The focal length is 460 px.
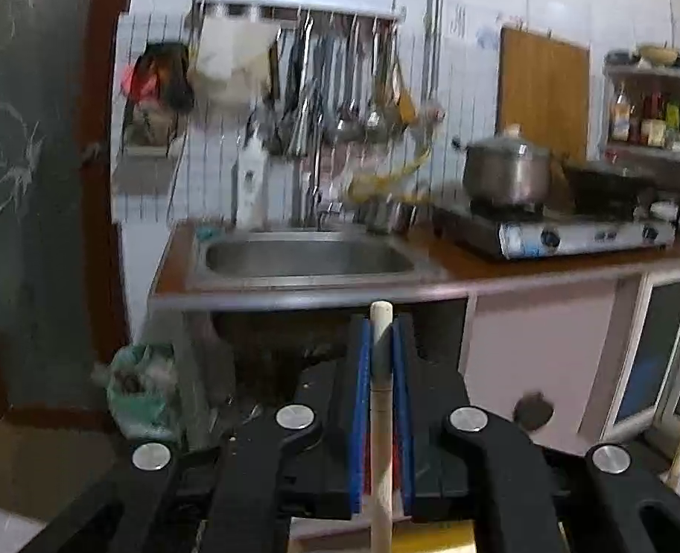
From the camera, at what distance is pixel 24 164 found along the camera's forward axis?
3.656 feet

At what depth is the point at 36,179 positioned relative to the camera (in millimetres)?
1140

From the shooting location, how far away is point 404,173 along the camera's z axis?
1353 millimetres

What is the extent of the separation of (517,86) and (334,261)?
94.1 cm

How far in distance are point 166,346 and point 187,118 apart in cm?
62.9

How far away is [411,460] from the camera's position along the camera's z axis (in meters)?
0.077

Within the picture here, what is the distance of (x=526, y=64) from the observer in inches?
54.16

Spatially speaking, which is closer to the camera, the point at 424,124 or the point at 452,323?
the point at 452,323

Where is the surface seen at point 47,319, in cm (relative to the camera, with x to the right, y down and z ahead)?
(-95.2, 16.8, 127.8)

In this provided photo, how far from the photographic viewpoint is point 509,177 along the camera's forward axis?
3.536 ft

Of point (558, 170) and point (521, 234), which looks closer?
point (521, 234)

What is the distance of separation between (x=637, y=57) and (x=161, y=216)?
5.929 feet

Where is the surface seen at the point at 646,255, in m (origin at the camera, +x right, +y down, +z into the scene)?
(0.878, -0.036, 1.115)

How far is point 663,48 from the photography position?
1241 millimetres

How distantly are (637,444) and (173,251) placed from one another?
162.8 cm

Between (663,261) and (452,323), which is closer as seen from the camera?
(452,323)

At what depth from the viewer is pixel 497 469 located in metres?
0.069

